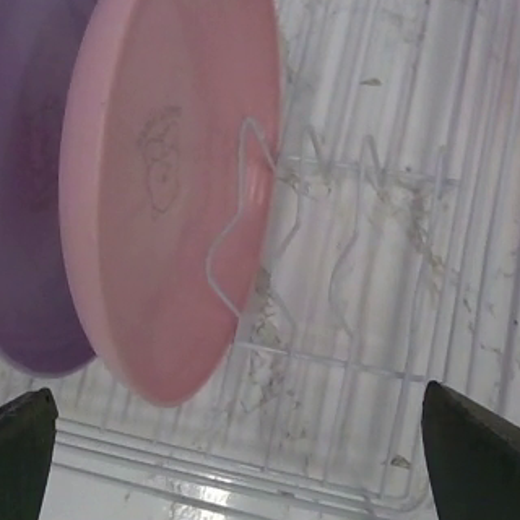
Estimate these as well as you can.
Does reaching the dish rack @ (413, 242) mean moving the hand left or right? right
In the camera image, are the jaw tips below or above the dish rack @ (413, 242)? below
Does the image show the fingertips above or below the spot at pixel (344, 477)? above
